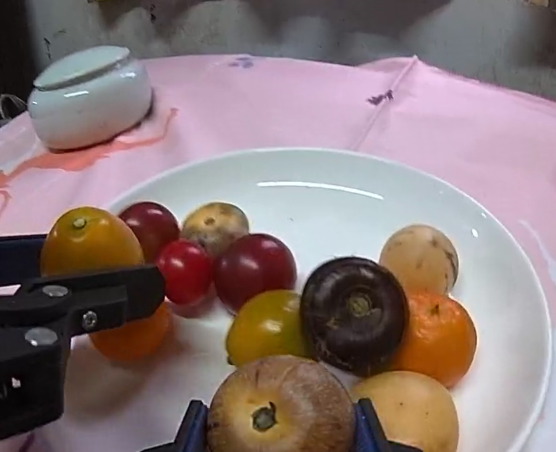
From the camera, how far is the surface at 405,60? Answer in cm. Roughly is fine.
~50 centimeters

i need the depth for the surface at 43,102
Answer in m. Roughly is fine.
~0.38 meters

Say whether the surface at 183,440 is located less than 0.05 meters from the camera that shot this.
No

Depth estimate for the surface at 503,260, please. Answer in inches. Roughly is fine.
~8 inches

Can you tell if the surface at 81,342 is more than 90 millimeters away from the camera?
Yes

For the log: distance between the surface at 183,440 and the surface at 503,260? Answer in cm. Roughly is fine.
~18 centimeters

